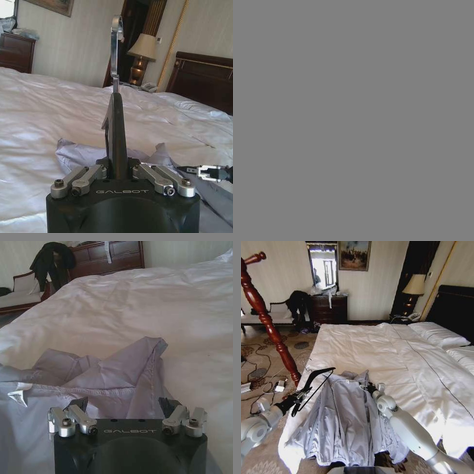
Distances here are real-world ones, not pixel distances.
| point (x=63, y=35) to point (x=60, y=66) dist | 0.55 meters |
| point (x=16, y=20)-to-point (x=74, y=32) depth gap | 0.61 meters |
| point (x=95, y=23) camera depth | 3.64 meters |
| farther from camera (point (x=12, y=10) vs point (x=63, y=35)) | point (x=63, y=35) |
| point (x=172, y=58) distance from lens | 2.69 meters |
| sensor-to-point (x=60, y=66) distance | 3.59 meters |
